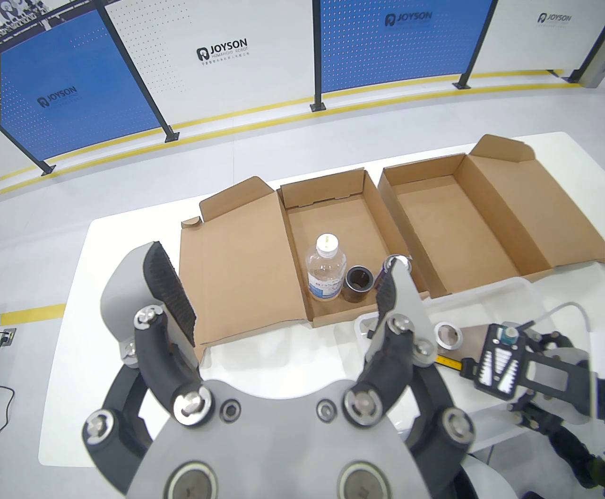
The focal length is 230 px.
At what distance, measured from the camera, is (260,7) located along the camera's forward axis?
1521 mm

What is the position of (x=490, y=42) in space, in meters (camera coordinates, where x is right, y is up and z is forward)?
(1.945, 2.001, 1.890)

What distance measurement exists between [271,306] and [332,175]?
1.087 feet

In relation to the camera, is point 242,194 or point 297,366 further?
point 242,194

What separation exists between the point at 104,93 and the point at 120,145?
0.525 metres

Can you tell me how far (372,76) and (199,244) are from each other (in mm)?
2466

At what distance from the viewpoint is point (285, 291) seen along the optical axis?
41.7 cm

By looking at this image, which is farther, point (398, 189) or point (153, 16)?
point (153, 16)

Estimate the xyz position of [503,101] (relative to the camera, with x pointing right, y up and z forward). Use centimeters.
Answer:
(212.5, 147.2, 201.4)

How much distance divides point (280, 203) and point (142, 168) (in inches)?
83.46

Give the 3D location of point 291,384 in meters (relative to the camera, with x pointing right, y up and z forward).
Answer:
(0.009, -0.236, 0.400)

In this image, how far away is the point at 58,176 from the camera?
2188 mm

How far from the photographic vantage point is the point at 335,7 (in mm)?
1561

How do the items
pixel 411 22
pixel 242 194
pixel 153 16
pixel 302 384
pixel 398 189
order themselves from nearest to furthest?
pixel 302 384 → pixel 242 194 → pixel 398 189 → pixel 153 16 → pixel 411 22

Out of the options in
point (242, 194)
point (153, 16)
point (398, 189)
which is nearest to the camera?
point (242, 194)

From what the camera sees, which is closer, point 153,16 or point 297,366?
point 297,366

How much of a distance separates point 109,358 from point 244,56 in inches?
88.85

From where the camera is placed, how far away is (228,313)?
0.440 m

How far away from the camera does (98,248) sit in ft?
1.964

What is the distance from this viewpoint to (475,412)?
344mm

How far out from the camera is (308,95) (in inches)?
84.29

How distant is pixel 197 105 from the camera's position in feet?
6.785

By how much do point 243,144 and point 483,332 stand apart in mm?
2137
